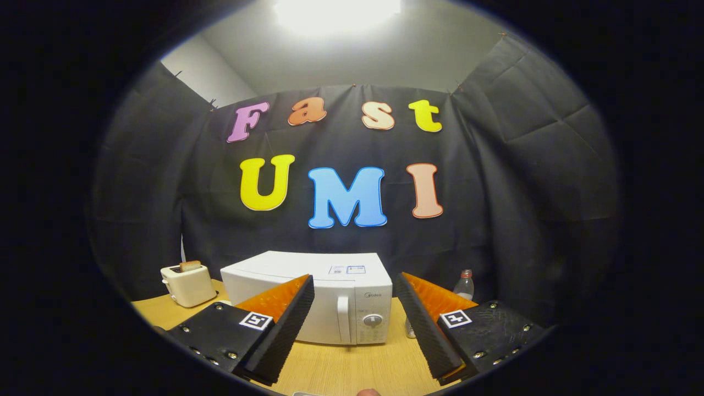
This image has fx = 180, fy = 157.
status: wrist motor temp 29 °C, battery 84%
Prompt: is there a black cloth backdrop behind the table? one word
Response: Yes

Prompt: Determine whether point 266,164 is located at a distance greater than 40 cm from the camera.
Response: yep

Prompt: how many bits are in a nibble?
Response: Four bits

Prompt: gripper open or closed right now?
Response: Open

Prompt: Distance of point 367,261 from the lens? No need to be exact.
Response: 45 cm

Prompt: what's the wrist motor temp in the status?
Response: 29 °C

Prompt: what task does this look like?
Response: Probably a kitchen task with the microwave

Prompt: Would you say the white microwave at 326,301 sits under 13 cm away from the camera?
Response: nope

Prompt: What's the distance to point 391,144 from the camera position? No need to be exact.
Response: 81 cm

